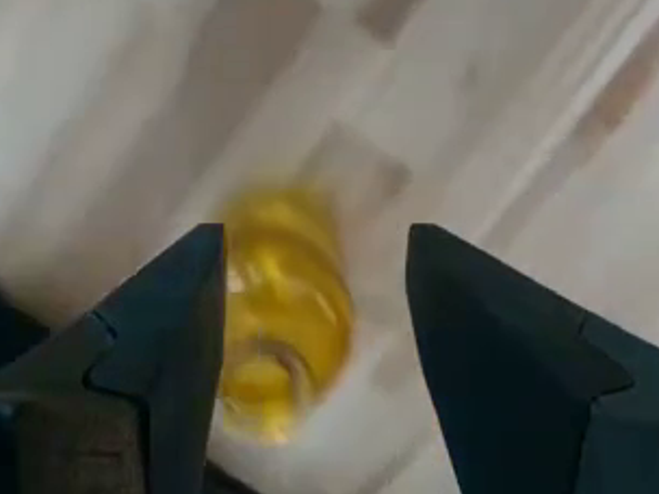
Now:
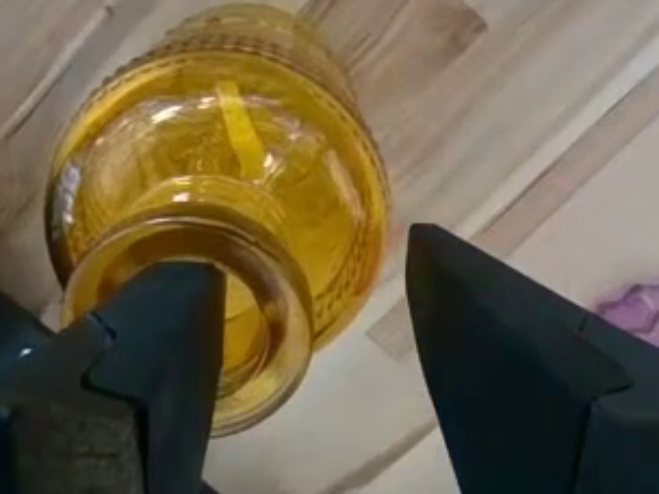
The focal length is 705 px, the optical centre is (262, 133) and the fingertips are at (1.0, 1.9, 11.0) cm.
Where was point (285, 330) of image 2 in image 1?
[297, 384]
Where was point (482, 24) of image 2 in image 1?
[409, 175]
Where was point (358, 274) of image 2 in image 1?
[339, 355]
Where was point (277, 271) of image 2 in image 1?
[291, 352]
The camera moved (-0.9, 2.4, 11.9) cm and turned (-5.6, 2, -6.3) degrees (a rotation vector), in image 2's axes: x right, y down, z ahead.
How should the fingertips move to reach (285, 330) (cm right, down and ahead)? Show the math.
In image 1: (297, 384)
Lens distortion: small, but there's too little parallax to triangulate reliably
Depth by eye ≈ 10.0 cm
Right of the camera = (x − centre x) × depth ÷ focal length = (285 − 262) × 10.0 ÷ 705 = 0.3 cm
Down from the camera = (y − centre y) × depth ÷ focal length = (330 − 133) × 10.0 ÷ 705 = 2.8 cm
From the fingertips = (right, down, depth) − fingertips = (0.3, 2.8, 10.0) − (1.0, 1.9, 11.0) = (-0.7, 0.9, -1.0) cm
Between the fingers? yes
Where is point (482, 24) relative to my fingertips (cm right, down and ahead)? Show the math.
In image 1: (409, 175)
Lens distortion: small
Corrected for the turn = (409, 175) rotated by (5.6, -2, 6.3) degrees = (382, 121)
Disparity in x = 382 − 482 = -100 px
Pixels from centre = 382 − 262 = 120 px
Depth = (focal length × move right − pixels from centre × move ahead) ÷ disparity = (705 × (-0.9) − 120 × 11.9) ÷ (-100) = (-634.5 − 1428) ÷ (-100) = -2062.5 ÷ (-100) = 20.6 cm
Right of the camera = (x − centre x) × depth ÷ focal length = (482 − 262) × 20.6 ÷ 705 = 6.4 cm
Down from the camera = (y − centre y) × depth ÷ focal length = (24 − 133) × 20.6 ÷ 705 = -3.2 cm
From the fingertips = (right, down, depth) − fingertips = (6.4, -3.2, 20.6) − (1.0, 1.9, 11.0) = (5.4, -5.1, 9.6) cm
Between the fingers? no
